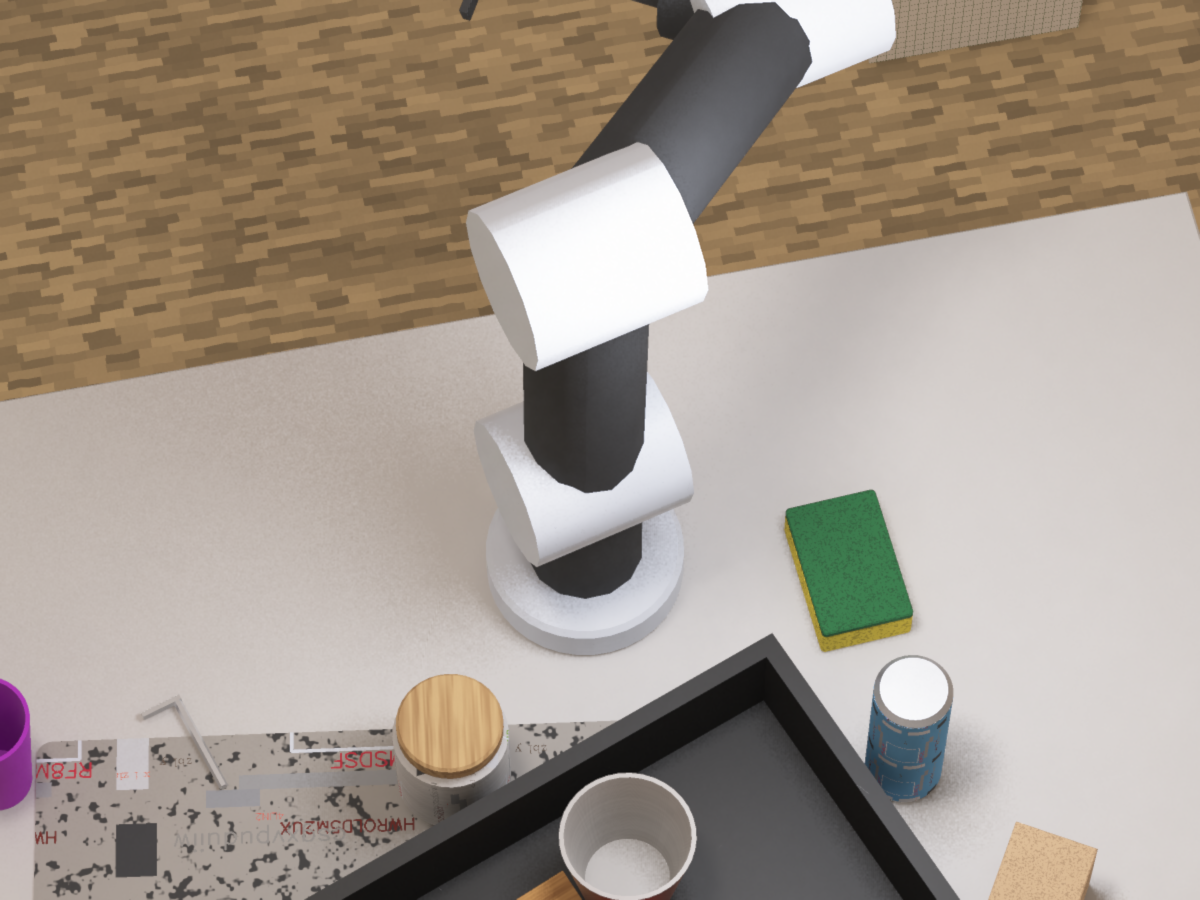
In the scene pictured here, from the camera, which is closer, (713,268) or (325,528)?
(325,528)

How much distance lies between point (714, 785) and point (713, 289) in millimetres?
393

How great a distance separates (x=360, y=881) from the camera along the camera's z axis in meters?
2.974

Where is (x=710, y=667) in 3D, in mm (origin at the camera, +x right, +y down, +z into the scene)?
(77, 151, 3128)

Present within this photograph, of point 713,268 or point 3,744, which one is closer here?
point 3,744

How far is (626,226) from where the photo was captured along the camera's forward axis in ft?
8.884

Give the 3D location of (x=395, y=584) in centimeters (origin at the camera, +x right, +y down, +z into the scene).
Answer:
(-14.4, 9.5, 315.9)

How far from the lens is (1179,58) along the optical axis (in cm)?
426.5

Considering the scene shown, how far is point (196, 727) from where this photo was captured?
3104mm

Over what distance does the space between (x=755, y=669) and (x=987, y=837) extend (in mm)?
197

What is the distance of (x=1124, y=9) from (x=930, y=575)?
126.9cm

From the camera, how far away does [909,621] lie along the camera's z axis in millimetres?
3121

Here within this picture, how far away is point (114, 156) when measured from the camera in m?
4.221

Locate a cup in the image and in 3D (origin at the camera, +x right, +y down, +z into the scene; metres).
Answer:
[627,838], at (0.019, 0.265, 3.060)

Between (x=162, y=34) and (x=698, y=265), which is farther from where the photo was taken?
(x=162, y=34)

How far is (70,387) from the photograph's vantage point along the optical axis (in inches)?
161.72

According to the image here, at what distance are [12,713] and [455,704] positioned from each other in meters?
0.303

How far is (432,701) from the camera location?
3.010 m

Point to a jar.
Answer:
(449, 746)
